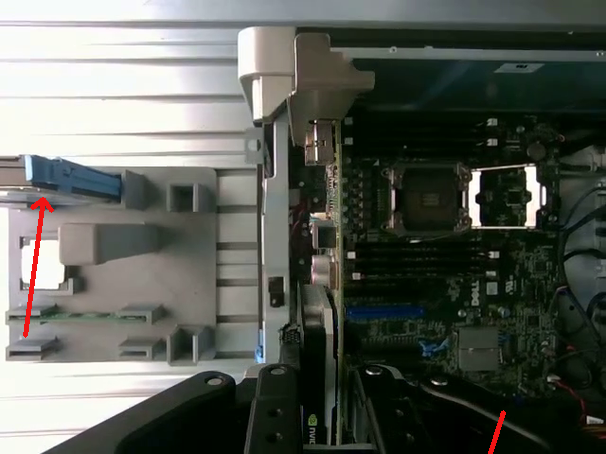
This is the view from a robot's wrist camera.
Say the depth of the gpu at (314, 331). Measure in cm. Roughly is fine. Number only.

13

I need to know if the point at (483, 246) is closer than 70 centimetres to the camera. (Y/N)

Y

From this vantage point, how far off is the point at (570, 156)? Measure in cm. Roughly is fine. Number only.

41

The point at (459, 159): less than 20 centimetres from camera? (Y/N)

N

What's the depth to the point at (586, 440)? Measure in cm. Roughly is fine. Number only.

7

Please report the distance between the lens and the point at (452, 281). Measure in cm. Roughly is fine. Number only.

39

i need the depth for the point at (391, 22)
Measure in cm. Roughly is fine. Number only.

40

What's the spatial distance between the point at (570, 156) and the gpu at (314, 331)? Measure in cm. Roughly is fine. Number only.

43

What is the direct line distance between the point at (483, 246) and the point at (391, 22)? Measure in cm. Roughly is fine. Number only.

26

